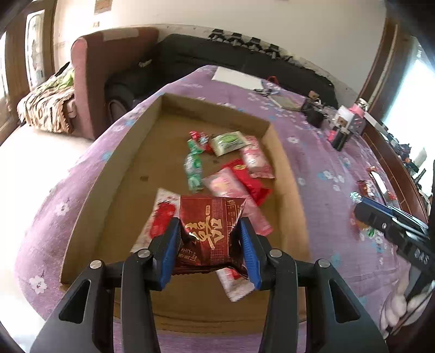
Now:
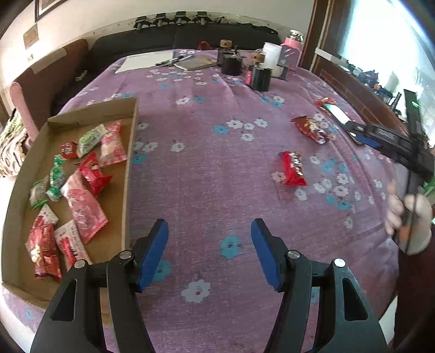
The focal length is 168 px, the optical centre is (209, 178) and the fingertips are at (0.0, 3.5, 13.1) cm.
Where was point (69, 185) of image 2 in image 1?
[226, 183]
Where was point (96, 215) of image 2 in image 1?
[259, 222]
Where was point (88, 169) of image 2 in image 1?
[244, 174]
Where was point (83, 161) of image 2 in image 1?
[227, 161]
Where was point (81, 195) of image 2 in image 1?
[246, 198]
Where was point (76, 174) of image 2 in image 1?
[231, 174]
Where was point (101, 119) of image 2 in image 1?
[227, 124]
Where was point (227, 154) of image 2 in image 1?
[328, 197]
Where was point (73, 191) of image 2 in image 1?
[236, 192]
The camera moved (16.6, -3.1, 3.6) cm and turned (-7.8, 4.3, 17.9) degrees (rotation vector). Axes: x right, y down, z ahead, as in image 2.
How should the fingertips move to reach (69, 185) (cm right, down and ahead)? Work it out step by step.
In image 1: (226, 183)
Lens distortion: too large to triangulate
Estimated depth ≈ 14.7 cm
Right of the camera ≈ -16.7 cm
Down from the camera ≈ 0.9 cm
Offset = (right, down, depth) − fingertips = (-16.7, 0.9, 14.7) − (0.0, 3.5, 13.1) = (-16.7, -2.6, 1.6) cm
Between the fingers? no
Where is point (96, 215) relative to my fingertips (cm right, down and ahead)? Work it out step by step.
In image 1: (259, 222)
Lens distortion: too large to triangulate
Estimated depth ≈ 14.2 cm
Right of the camera ≈ -11.7 cm
Down from the camera ≈ 3.9 cm
Offset = (right, down, depth) − fingertips = (-11.7, 3.9, 14.2) − (0.0, 3.5, 13.1) = (-11.7, 0.4, 1.1) cm
Between the fingers? no
